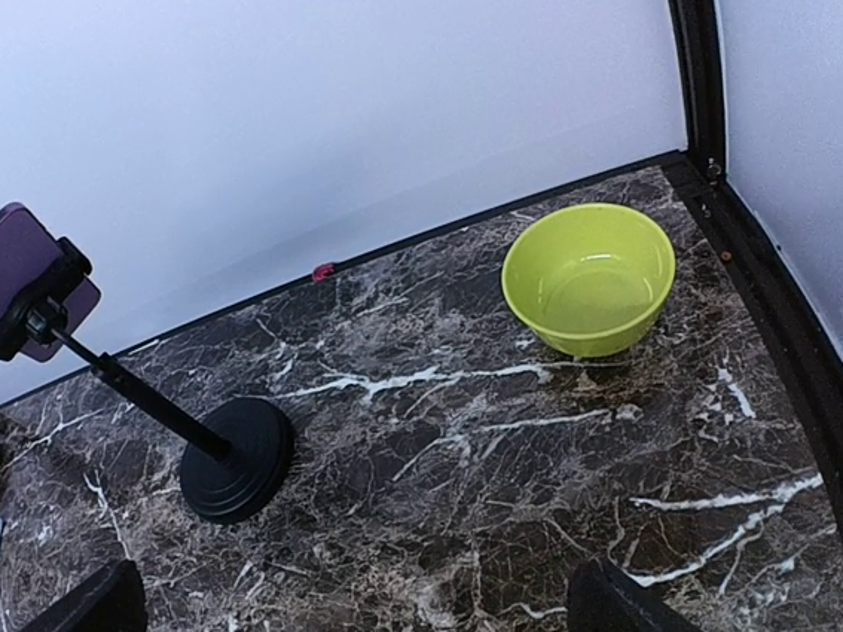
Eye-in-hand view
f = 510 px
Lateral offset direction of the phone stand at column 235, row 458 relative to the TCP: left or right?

left

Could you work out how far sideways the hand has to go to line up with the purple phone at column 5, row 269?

left 7.7 in

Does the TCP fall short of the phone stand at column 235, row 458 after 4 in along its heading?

yes

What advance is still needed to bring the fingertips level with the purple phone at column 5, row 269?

6.5 in

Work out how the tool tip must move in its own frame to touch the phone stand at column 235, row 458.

left 3.8 in; down 6.6 in; forward 9.8 in

